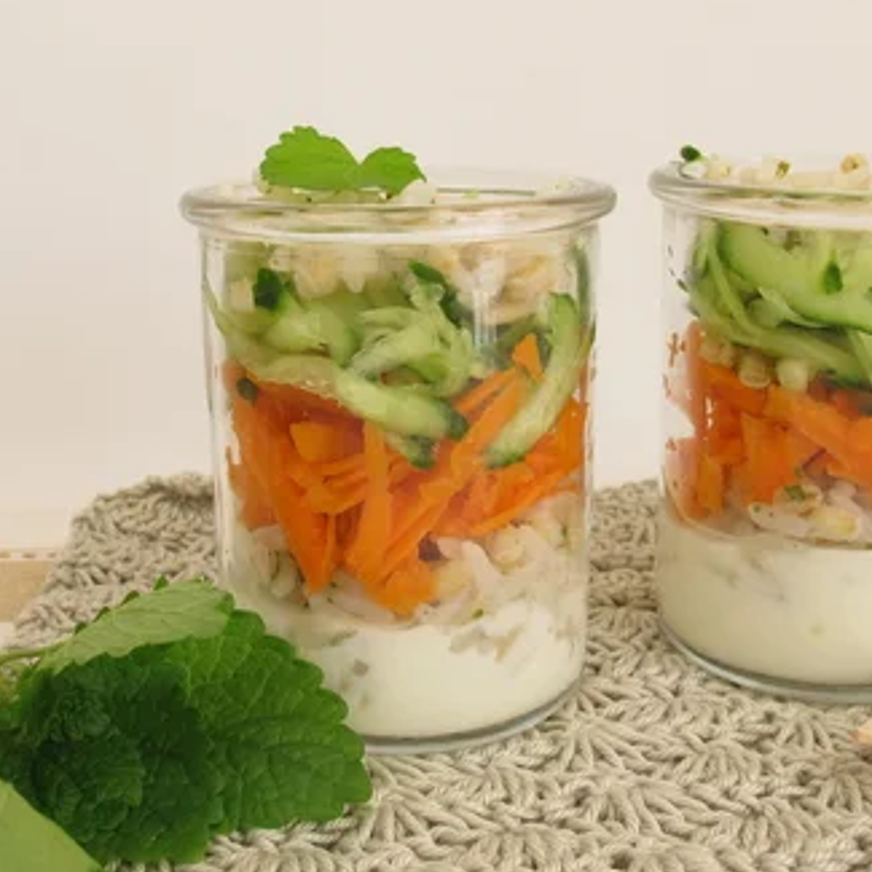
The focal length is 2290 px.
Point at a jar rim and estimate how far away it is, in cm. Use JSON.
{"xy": [406, 224], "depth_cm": 42.0}
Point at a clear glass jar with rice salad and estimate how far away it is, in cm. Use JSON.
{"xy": [409, 438], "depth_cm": 42.5}
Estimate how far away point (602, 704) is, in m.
0.467
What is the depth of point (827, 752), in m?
0.440
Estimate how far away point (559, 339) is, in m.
0.444
